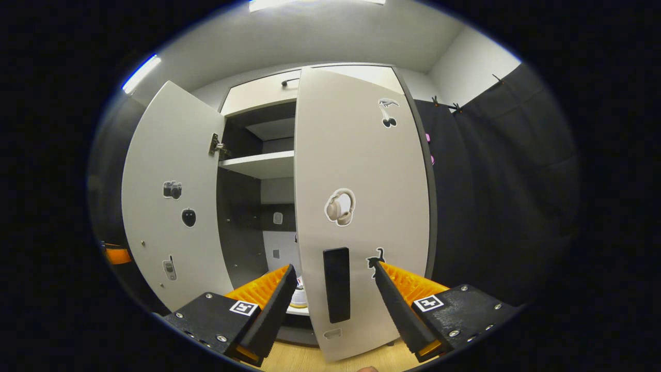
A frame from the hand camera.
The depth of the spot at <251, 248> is 49.8 centimetres.
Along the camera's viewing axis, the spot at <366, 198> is 26.8 centimetres out.
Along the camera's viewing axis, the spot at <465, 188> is 71.1 centimetres out.
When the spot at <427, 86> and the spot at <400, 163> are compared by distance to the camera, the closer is the spot at <400, 163>.
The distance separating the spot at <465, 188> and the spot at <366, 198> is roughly 82.9 centimetres.
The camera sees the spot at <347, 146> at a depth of 26.6 centimetres.
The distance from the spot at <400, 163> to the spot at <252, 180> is 50.3 centimetres.
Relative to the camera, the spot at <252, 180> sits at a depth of 55.9 centimetres.
